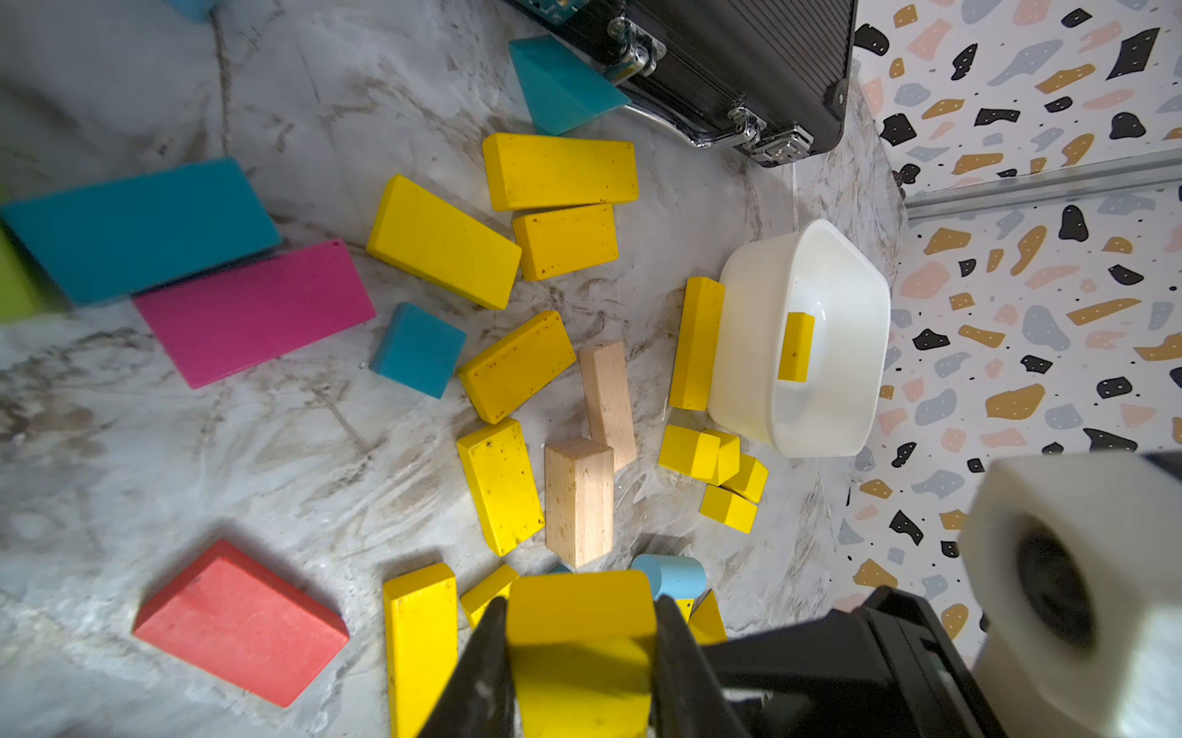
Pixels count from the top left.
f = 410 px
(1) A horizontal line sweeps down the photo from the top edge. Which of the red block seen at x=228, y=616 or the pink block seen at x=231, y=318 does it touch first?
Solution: The pink block.
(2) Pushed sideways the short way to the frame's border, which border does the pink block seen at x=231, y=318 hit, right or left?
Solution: Left.
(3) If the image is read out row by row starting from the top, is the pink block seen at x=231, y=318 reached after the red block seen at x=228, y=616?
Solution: No.
